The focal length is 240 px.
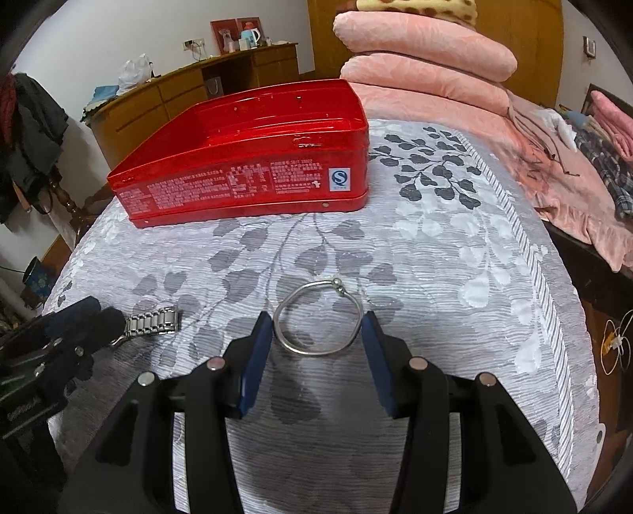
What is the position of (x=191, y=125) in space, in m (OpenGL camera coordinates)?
(-0.197, 0.210, -0.300)

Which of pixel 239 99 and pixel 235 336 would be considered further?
pixel 239 99

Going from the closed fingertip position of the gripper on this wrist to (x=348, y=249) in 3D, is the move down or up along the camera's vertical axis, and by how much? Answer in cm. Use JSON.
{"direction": "up", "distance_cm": 4.4}

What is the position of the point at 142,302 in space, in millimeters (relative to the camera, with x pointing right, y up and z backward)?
(-135, -33, -150)

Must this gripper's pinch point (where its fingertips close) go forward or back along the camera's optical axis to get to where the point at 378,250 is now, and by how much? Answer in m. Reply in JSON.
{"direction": "forward", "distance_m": 0.034}

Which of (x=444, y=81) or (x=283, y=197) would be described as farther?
(x=444, y=81)

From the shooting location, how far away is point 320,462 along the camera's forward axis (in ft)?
0.28

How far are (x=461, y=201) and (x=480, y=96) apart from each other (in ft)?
2.39

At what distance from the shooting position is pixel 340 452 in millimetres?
89

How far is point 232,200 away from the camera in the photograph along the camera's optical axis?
18.3 centimetres

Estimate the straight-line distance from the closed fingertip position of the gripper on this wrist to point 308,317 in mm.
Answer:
11

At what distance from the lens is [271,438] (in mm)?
95

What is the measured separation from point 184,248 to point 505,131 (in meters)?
0.82

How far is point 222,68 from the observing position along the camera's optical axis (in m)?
1.44

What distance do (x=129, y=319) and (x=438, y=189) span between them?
0.29 metres

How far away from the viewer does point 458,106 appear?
570mm

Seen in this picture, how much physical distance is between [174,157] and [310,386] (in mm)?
180

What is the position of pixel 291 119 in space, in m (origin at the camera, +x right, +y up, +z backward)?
(-0.040, 0.215, -0.329)

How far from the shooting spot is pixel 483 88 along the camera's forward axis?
51.2 centimetres

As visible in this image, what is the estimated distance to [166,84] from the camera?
3.361 ft

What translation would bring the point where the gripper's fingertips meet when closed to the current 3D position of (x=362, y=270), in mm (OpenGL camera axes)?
(27, 29, -25)

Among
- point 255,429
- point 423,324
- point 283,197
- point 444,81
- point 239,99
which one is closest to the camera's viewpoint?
point 255,429

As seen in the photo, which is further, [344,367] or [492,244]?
[492,244]

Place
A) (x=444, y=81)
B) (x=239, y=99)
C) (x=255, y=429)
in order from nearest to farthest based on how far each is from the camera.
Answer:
1. (x=255, y=429)
2. (x=239, y=99)
3. (x=444, y=81)

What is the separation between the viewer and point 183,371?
0.388 ft

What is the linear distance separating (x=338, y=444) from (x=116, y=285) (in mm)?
214

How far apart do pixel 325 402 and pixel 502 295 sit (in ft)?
0.43
